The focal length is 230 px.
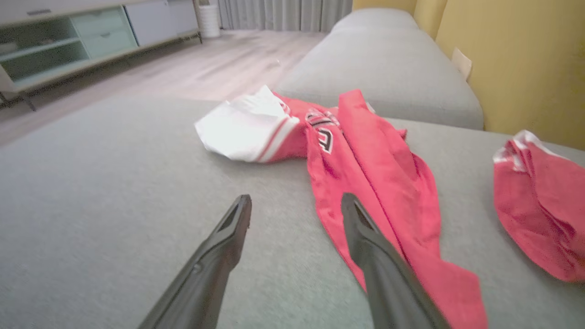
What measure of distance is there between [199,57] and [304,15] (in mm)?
1837

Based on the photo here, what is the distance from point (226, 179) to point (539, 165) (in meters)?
0.32

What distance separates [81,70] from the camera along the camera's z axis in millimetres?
1880

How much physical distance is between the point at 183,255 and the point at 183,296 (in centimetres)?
16.0

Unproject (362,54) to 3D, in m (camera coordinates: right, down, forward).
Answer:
(0.239, -0.442, 0.763)

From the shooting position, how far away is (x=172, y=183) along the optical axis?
266 mm

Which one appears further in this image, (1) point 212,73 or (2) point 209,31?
(2) point 209,31

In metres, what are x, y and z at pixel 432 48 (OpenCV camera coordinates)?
(0.557, -0.538, 0.875)

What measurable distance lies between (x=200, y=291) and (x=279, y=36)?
139.31 inches

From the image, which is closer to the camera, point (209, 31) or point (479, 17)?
point (479, 17)

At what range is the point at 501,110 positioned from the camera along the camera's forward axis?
508 millimetres

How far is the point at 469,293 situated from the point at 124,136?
0.46 m

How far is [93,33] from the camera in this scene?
163.3cm

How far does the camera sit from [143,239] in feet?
0.70

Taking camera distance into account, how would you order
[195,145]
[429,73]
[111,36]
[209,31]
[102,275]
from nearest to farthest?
[102,275] → [195,145] → [429,73] → [111,36] → [209,31]

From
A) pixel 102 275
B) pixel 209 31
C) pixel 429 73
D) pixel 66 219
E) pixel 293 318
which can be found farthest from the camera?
pixel 209 31

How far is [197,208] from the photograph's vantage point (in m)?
0.24

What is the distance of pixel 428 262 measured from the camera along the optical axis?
16.0cm

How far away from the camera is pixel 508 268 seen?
18.1 centimetres

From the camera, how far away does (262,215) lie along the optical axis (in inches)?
8.87

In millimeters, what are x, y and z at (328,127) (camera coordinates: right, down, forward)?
(45, -69, 278)

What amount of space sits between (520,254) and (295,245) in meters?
0.20

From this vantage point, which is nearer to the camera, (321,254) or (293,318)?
(293,318)
